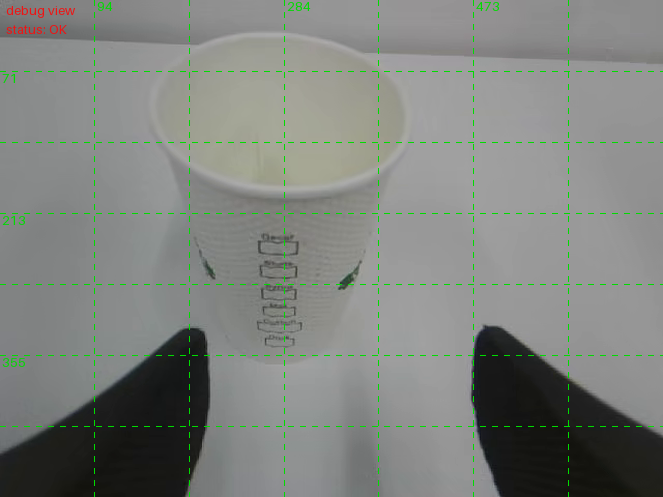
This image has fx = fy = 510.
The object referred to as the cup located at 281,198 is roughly 110 mm long.
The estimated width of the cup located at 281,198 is 72 mm.
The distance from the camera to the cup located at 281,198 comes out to 134 mm.
